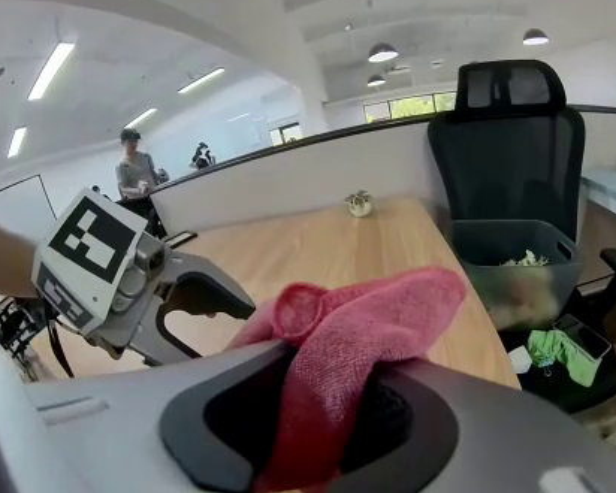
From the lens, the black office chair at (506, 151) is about 0.516 m away.
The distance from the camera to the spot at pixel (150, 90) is 4.016 m.
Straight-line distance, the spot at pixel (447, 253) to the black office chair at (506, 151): 0.459 m.
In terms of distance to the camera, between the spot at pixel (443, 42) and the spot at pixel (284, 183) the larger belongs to the spot at pixel (443, 42).
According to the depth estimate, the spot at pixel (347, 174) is 0.766 m from the camera.
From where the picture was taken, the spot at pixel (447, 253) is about 0.402 m away.
